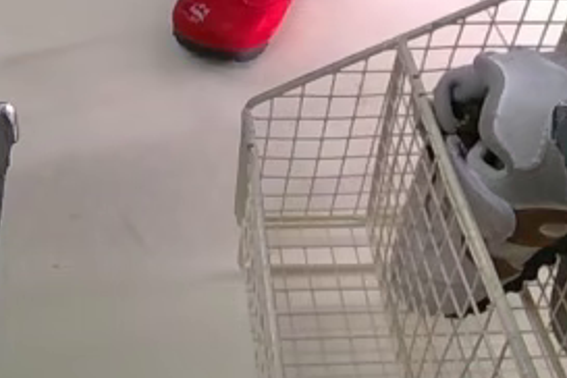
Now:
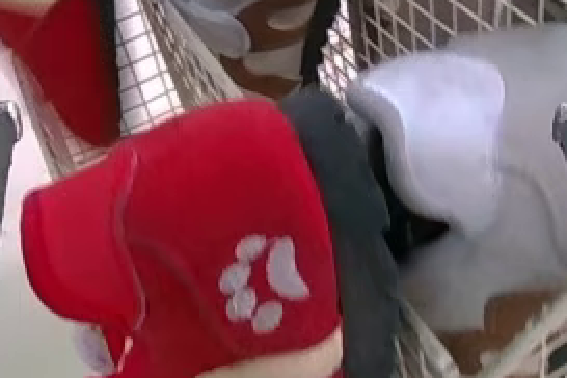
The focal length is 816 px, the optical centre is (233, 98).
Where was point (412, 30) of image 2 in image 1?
out of view
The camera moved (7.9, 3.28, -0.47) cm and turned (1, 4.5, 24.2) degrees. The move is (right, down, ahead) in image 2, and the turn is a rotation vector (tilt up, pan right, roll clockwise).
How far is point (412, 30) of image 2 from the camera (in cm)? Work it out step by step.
Same point in image 1: out of view, so can't triangulate
Estimated depth: about 29.4 cm
